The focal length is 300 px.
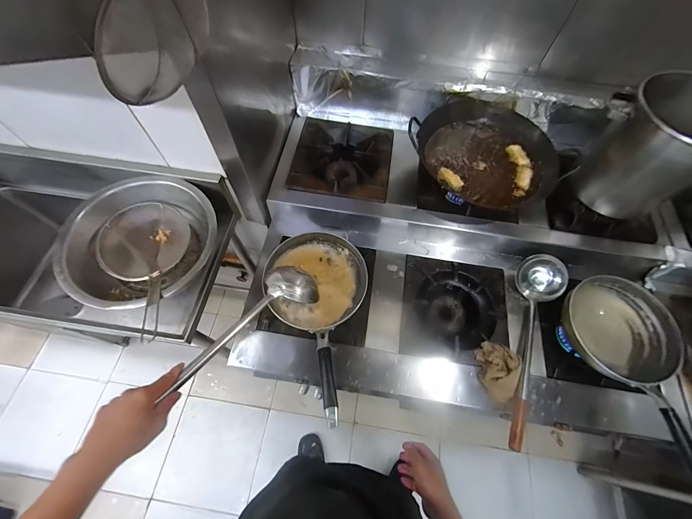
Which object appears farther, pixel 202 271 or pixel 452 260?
pixel 452 260

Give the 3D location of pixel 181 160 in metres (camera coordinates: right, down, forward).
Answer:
(-0.444, -0.268, 0.805)

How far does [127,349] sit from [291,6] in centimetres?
155.1

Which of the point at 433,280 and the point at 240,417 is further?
the point at 240,417

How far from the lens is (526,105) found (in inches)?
35.84

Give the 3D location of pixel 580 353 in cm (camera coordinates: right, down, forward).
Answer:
(59.8, 24.0, 76.0)

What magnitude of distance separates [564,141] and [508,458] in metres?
1.322

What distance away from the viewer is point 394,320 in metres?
0.842

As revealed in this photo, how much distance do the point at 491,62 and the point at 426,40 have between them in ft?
0.878

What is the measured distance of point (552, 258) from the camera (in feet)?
2.691

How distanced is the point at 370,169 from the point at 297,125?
321mm

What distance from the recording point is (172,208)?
81.1cm

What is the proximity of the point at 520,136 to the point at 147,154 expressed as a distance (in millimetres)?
1225

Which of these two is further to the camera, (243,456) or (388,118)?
(243,456)

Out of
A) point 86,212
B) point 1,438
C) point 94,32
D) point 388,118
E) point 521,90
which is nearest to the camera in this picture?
point 94,32

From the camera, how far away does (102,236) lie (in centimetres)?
76.3

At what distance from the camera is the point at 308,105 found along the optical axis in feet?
3.328

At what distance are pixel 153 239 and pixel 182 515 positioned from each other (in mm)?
1114

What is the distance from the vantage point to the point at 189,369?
1.796 feet

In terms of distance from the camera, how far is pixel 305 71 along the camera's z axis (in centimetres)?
94.7

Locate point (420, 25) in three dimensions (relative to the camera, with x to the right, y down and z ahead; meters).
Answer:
(0.275, -0.861, 1.095)

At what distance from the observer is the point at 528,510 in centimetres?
126.4

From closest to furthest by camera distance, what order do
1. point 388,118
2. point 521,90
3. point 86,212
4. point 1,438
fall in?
point 86,212
point 521,90
point 388,118
point 1,438
